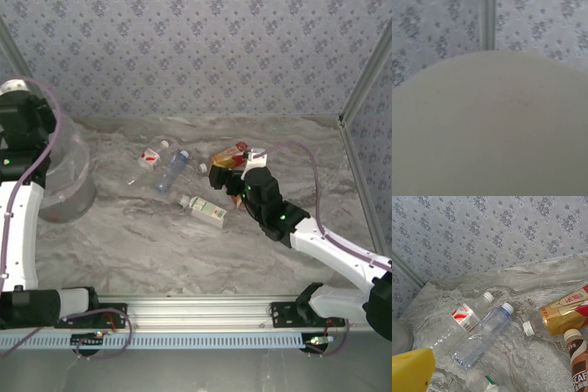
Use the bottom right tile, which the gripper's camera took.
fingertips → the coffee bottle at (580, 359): 20.4 centimeters
